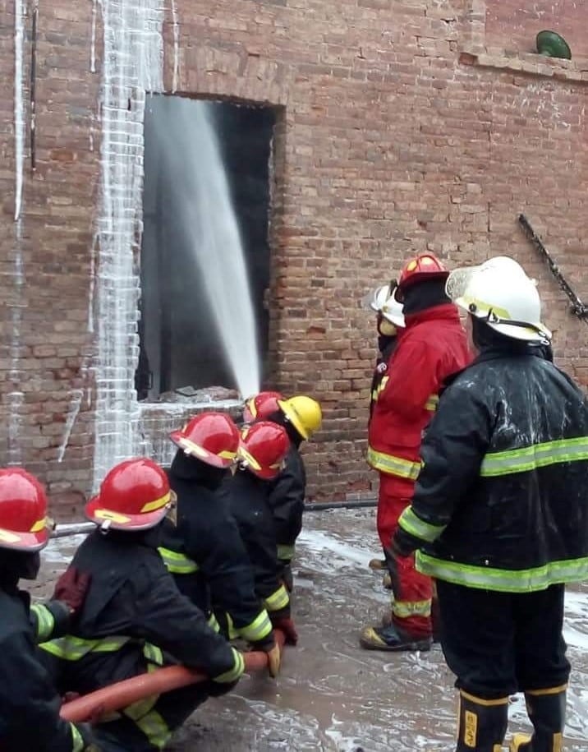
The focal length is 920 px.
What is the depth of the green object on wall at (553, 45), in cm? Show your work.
Endpoints: (535, 47), (569, 47)
True size ≈ 32.5 cm
Size in pixels = 569 − 535 = 34 px
Depth = focal length × true size ÷ size in pixels = 920 × 32.5 ÷ 34 = 879.4 cm
